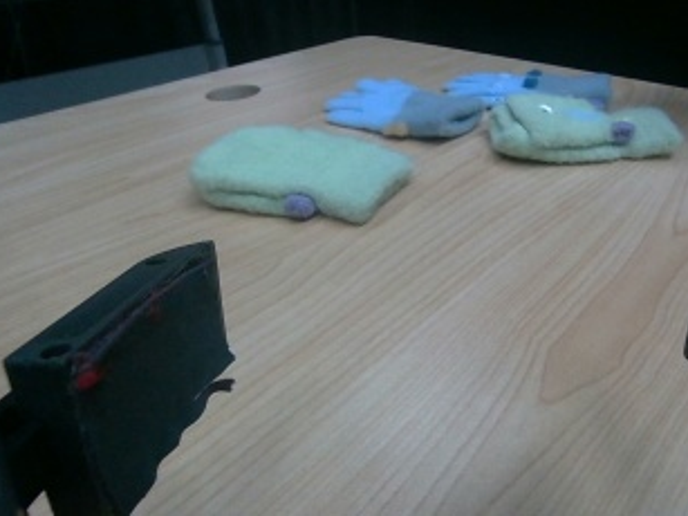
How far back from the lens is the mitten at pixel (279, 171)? 258 mm.
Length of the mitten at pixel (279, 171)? 112 mm.
